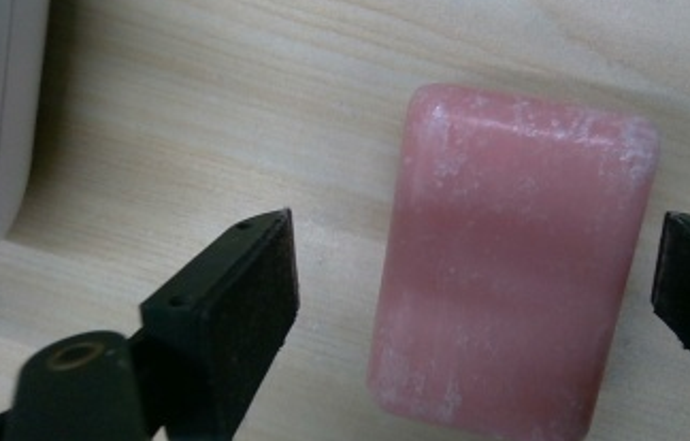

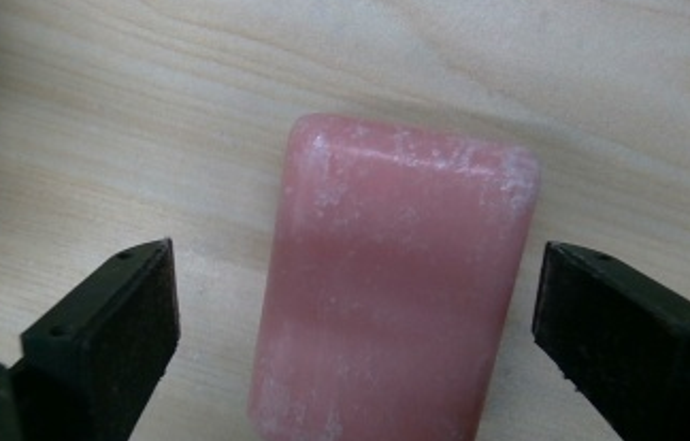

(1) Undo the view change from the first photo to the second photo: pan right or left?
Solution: left
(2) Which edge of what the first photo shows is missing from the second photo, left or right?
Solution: left
